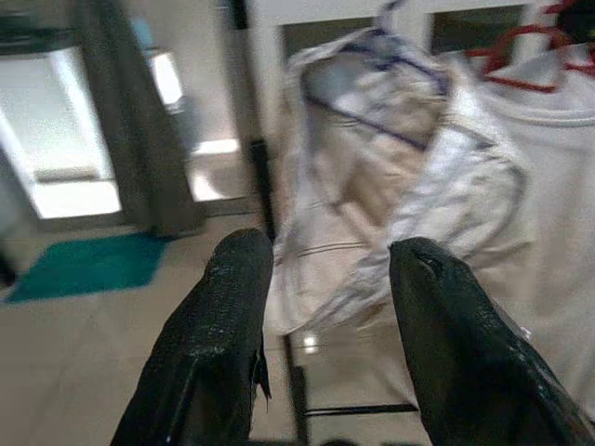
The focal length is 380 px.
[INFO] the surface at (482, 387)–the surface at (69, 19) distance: 1.30 m.
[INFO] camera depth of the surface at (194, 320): 0.06 m.
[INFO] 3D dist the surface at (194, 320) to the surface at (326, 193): 0.43 m.
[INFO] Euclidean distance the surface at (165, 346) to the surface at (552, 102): 0.47 m.
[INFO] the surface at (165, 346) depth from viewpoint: 0.06 m.
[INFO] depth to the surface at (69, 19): 1.02 m.
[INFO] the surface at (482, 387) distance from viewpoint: 0.06 m.
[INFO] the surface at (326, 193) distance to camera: 0.49 m.
